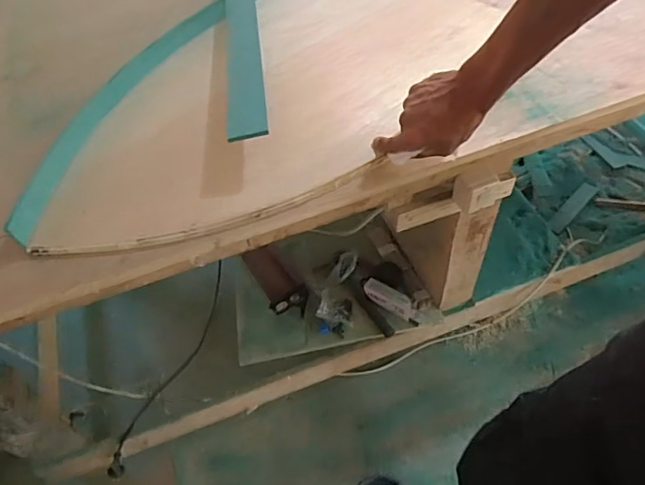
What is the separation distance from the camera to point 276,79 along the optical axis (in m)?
0.76

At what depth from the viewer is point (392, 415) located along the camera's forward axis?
48.60 inches

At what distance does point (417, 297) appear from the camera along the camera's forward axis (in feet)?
3.93

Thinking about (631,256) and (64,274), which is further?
(631,256)

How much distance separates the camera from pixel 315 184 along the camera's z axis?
24.97 inches

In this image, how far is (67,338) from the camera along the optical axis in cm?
129.6

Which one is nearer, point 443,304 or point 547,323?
point 443,304

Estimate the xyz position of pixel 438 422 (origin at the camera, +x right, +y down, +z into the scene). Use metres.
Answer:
(0.289, 0.447, 1.218)

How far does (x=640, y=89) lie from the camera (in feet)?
2.27

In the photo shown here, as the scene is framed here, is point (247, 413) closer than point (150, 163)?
No

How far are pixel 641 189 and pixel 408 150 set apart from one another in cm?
132.1

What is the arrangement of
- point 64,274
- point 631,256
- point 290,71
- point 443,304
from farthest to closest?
point 631,256, point 443,304, point 290,71, point 64,274

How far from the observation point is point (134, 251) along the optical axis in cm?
60.2

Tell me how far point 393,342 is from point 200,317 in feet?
1.99

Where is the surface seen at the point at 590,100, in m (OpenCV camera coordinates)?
(0.377, -0.199, 0.691)

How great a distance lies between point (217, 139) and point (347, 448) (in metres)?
0.86

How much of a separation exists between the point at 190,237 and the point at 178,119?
0.21 m

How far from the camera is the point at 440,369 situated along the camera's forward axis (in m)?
1.30

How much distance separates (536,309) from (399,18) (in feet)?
3.00

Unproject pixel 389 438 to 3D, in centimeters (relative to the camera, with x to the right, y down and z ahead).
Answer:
(16.3, 48.0, 120.2)

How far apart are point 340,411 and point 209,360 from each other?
376mm

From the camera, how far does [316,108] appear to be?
2.342ft

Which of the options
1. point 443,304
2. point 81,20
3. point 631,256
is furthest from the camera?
point 631,256
